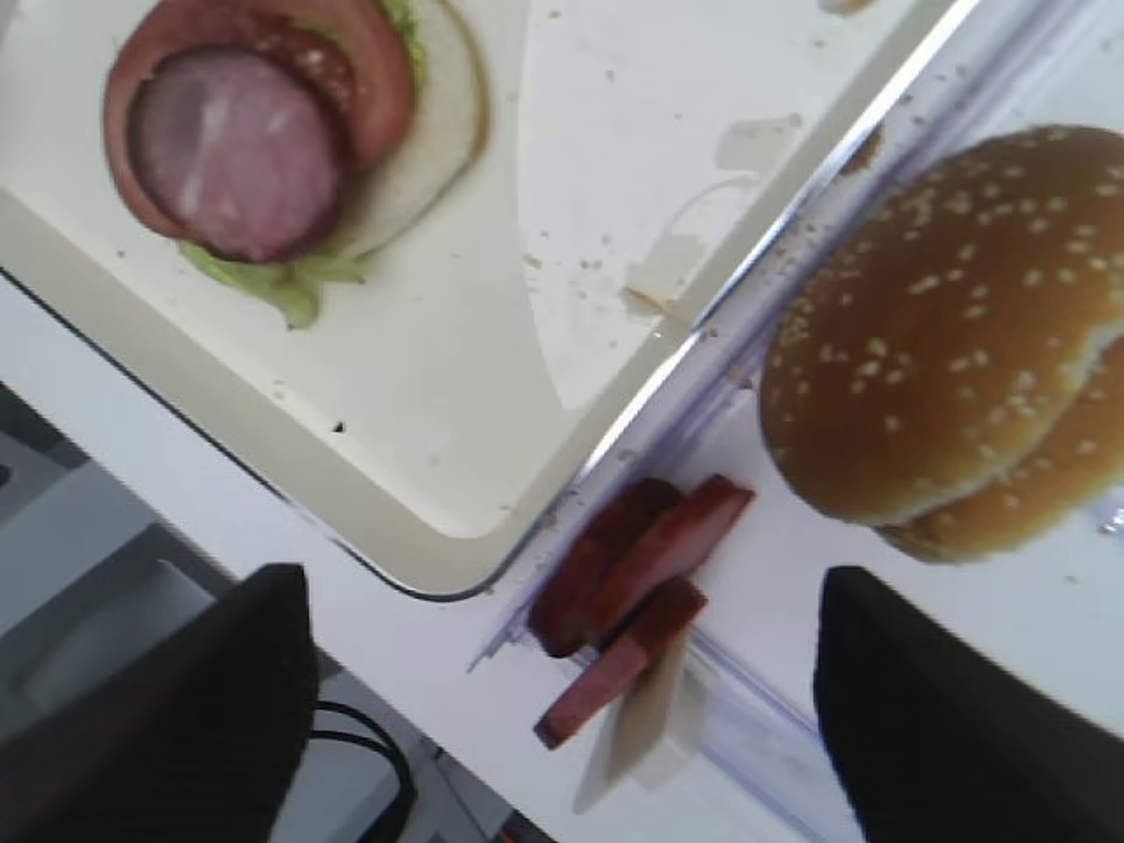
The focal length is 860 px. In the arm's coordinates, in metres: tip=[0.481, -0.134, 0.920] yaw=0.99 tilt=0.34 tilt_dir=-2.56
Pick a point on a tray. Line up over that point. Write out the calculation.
Tray: pixel (453, 385)
Where the gripper would land: (713, 391)
Offset right in the image ≈ -0.082 m
Offset up in the image ≈ -0.004 m
Image right, in the arm's axes = (cos(yaw), sin(yaw)) = (cos(0.99), sin(0.99)) = (0.549, 0.836)
Image up, in the arm's axes = (-sin(yaw), cos(yaw)) = (-0.836, 0.549)
Move = offset right × image right + offset up × image up = -0.082 × (0.549, 0.836) + (-0.004) × (-0.836, 0.549) = (-0.042, -0.071) m
Target = tip + move = (0.481, -0.134) + (-0.042, -0.071) = (0.439, -0.205) m
Length of the move = √((-0.042)² + (-0.071)²) = 0.082 m
Lined up before moving (within 0.02 m)? 0.082 ≥ 0.02, so no
